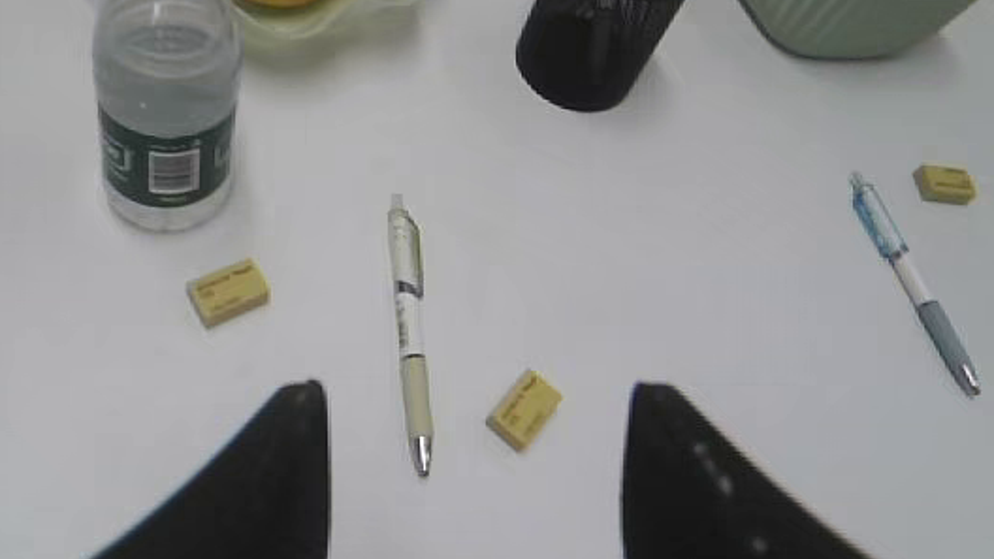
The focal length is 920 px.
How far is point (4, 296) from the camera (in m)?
0.411
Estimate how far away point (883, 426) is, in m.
0.483
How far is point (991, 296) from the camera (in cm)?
55.5
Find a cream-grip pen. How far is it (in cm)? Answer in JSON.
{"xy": [403, 230], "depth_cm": 47.0}
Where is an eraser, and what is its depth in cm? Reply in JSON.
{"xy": [236, 290], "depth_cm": 42.5}
